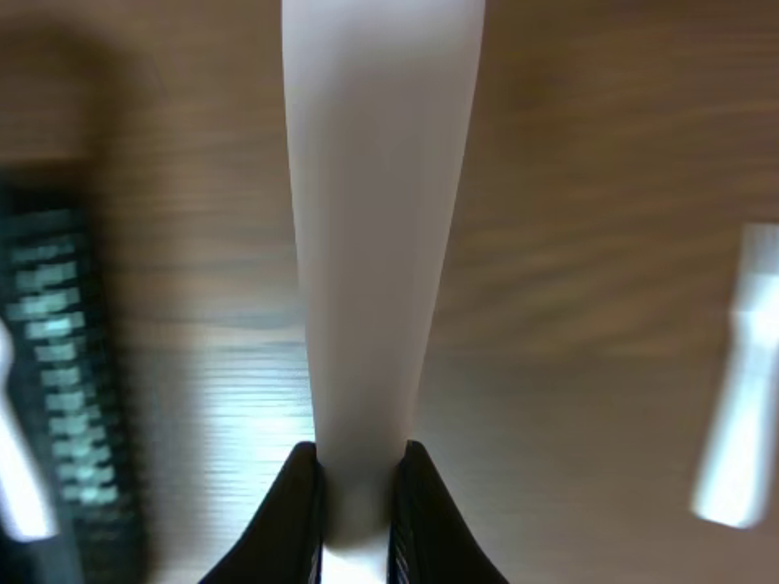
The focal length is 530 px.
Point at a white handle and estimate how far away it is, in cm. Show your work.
Position in the image: (729, 500)
Opposite edges: (713, 425), (776, 441)
Apparent size = sqrt((776 - 713)^2 + (441 - 425)^2) = 65 px
True size: about 3.3 cm
Distance = focal length * true size / apparent size = 530 * 3.3 / 65 = 26.9 cm
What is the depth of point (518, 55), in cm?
24.4
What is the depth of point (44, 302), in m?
0.291
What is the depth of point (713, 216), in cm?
25.1
